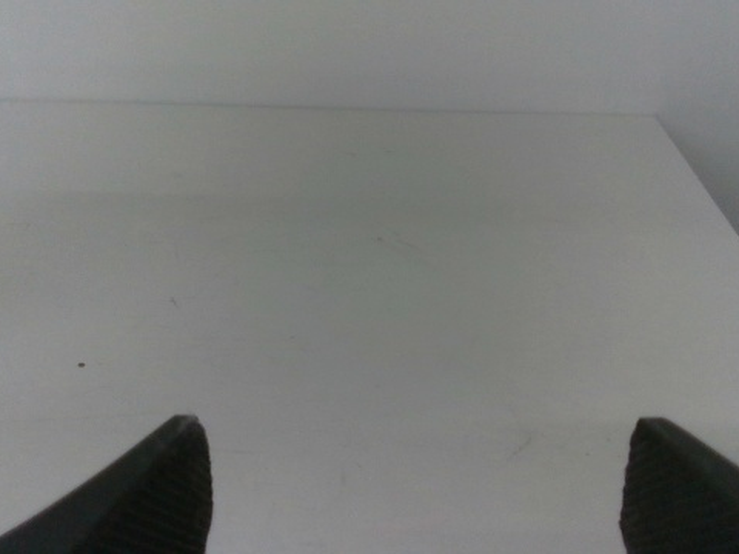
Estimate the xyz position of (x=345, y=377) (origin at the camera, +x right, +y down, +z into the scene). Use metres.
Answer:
(-0.012, 0.050, 0.343)

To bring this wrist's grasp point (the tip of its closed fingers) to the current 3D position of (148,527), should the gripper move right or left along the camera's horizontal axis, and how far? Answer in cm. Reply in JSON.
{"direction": "left", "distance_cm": 3.8}

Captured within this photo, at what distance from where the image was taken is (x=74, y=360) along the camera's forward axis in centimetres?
35.3

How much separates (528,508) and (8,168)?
1.458 ft

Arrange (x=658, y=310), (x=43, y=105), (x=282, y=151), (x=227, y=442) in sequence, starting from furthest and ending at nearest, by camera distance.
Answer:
(x=43, y=105)
(x=282, y=151)
(x=658, y=310)
(x=227, y=442)

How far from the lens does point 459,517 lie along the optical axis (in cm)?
27.6

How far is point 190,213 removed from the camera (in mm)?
476

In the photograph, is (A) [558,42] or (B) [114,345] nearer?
(B) [114,345]

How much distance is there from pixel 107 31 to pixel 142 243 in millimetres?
270

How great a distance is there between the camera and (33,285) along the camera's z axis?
1.330 feet

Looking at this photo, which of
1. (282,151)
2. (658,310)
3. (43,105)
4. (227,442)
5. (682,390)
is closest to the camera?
(227,442)

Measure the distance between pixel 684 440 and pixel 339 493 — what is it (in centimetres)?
20.3

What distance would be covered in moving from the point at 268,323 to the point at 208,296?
4.5 centimetres

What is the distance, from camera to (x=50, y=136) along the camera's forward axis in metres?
0.574

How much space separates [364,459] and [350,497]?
2.1 cm

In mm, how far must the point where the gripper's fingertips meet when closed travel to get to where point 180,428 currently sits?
40

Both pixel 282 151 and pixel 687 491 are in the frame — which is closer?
pixel 687 491

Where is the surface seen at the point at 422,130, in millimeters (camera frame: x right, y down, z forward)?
(46, -127, 598)

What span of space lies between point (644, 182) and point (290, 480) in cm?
36.3

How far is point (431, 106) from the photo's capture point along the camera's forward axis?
0.633 metres

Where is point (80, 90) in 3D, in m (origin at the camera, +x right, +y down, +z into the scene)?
(-0.262, -0.170, 0.642)

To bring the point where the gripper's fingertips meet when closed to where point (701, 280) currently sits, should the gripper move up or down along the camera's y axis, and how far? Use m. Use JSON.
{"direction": "up", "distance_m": 0.029}

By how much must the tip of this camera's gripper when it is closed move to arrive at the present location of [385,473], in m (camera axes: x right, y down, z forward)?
(-0.002, 0.052, 0.176)

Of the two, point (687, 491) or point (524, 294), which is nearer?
point (687, 491)

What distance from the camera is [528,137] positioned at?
58.7 centimetres

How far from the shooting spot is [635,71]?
1.984 ft

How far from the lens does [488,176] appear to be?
0.526 meters
